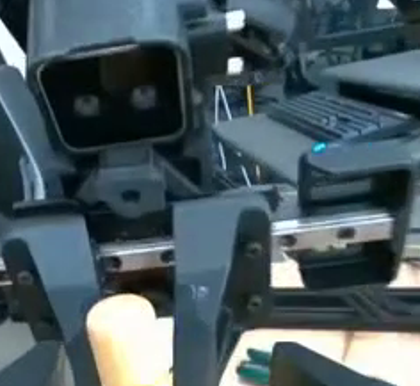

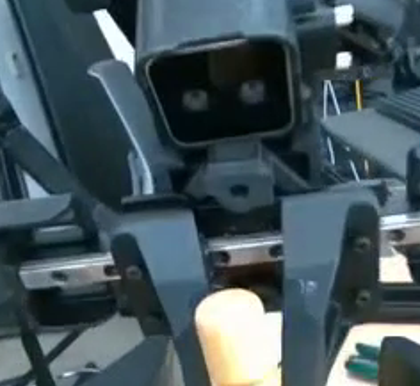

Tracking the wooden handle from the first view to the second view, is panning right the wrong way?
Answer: no
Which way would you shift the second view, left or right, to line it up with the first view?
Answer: left
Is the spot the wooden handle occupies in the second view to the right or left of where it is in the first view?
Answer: right
